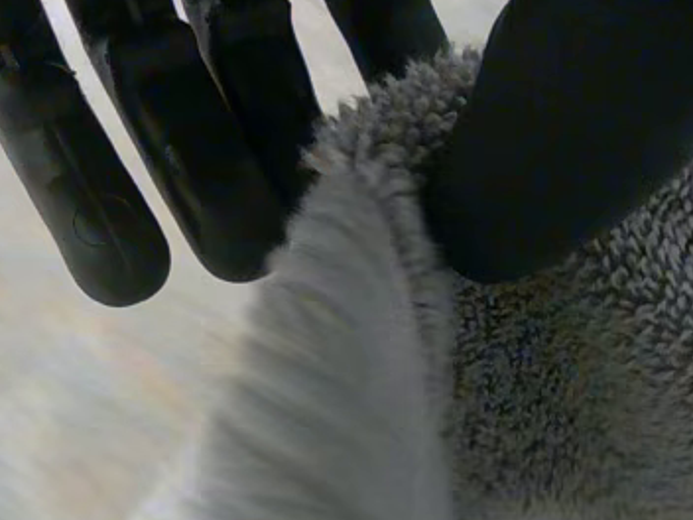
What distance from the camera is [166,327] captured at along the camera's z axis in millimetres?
570

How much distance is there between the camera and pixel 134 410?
56.0 centimetres

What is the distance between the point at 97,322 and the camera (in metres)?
0.573

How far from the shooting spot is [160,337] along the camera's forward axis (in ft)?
1.868

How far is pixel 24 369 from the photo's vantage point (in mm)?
569

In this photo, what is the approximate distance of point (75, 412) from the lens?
56.2cm

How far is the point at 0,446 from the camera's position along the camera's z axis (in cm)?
55.9
